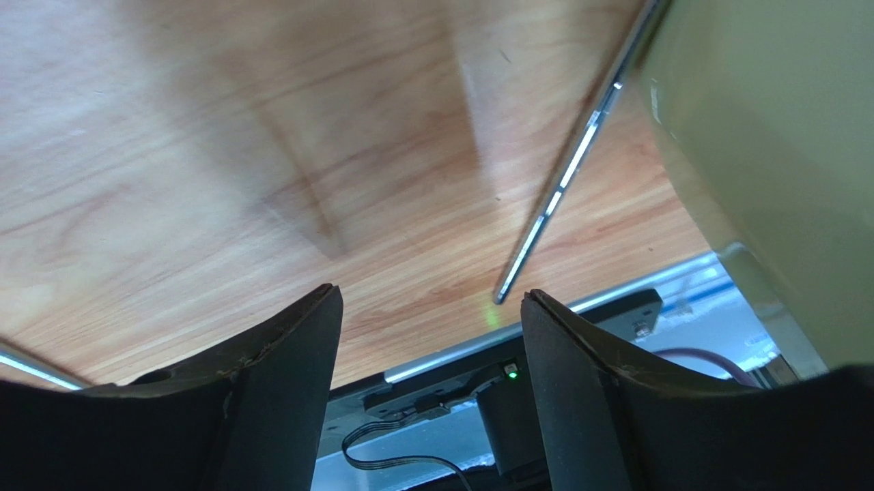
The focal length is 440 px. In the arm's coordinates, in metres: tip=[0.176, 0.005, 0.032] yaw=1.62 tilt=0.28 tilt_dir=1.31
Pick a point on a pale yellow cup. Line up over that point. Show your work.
Pale yellow cup: at (769, 174)
Spot straight below the gripper: (413, 243)
Offset right in the picture: about 0.059 m
Offset up in the picture: about 0.072 m
Picture right, in the arm's axes = (cos(yaw), sin(yaw)) = (cos(1.62), sin(1.62)) = (-0.049, 0.999)
Picture up, in the arm's axes = (-sin(yaw), cos(yaw)) = (-0.999, -0.049)
Move = offset right * picture right + offset up * picture up = 0.059 * (-0.049, 0.999) + 0.072 * (-0.999, -0.049) = (-0.075, 0.055) m
New position = tip + move = (0.176, 0.005) + (-0.075, 0.055) = (0.101, 0.060) m
Length of the move = sqrt((-0.075)^2 + 0.055^2) = 0.093 m
Already lined up (within 0.02 m)? 0.093 >= 0.02, so no
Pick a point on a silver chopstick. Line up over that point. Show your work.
Silver chopstick: at (558, 194)
Spot straight below the gripper: (413, 243)
Offset right in the picture: about 0.054 m
Offset up in the picture: about 0.012 m
Picture right, in the arm's axes = (cos(yaw), sin(yaw)) = (cos(1.62), sin(1.62)) = (-0.049, 0.999)
Picture up, in the arm's axes = (-sin(yaw), cos(yaw)) = (-0.999, -0.049)
Move = offset right * picture right + offset up * picture up = 0.054 * (-0.049, 0.999) + 0.012 * (-0.999, -0.049) = (-0.015, 0.053) m
New position = tip + move = (0.176, 0.005) + (-0.015, 0.053) = (0.161, 0.058) m
Length of the move = sqrt((-0.015)^2 + 0.053^2) = 0.055 m
Already lined up (within 0.02 m)? 0.055 >= 0.02, so no
